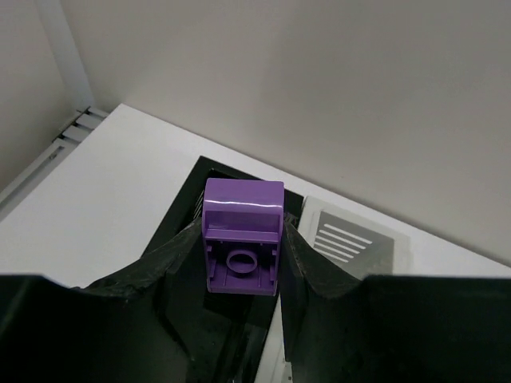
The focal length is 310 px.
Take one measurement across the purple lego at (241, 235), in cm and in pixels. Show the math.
Real span ≈ 5.3 cm
Endpoints: (239, 293), (244, 179)
Span in the image = √((244 - 239)² + (293 - 179)²) = 114 px
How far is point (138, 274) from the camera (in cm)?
8.3
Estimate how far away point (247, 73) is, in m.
0.379
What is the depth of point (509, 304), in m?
0.032
